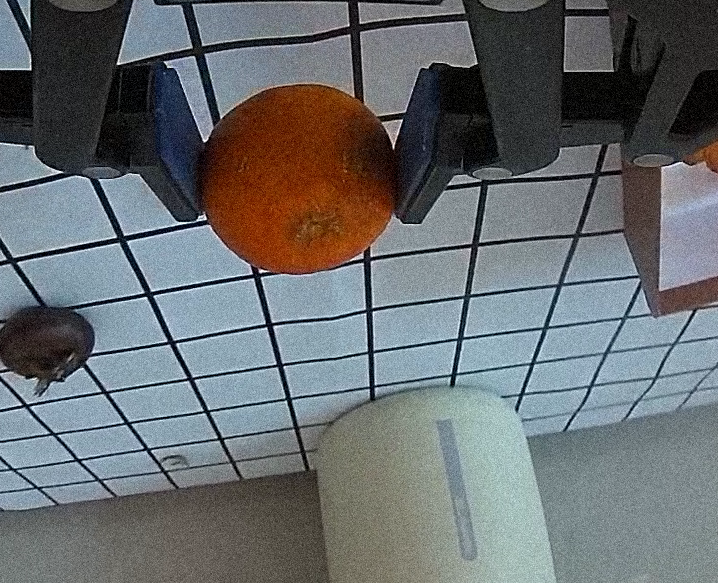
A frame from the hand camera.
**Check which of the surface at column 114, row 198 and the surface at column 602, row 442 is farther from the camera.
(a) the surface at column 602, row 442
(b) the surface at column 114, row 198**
(a) the surface at column 602, row 442

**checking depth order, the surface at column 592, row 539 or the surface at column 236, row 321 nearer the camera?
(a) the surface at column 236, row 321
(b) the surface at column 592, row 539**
(a) the surface at column 236, row 321

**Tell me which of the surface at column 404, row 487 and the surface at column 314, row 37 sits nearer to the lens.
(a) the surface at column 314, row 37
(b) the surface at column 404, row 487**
(a) the surface at column 314, row 37

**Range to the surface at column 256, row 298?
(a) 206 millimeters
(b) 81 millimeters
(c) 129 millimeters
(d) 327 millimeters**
(d) 327 millimeters

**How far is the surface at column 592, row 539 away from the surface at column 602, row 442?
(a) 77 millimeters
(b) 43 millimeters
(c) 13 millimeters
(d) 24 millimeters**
(a) 77 millimeters

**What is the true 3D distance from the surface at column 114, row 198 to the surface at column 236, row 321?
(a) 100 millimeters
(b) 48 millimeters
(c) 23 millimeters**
(a) 100 millimeters

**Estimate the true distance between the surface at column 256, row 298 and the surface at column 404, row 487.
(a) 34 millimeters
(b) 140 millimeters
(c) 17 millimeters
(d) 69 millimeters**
(b) 140 millimeters

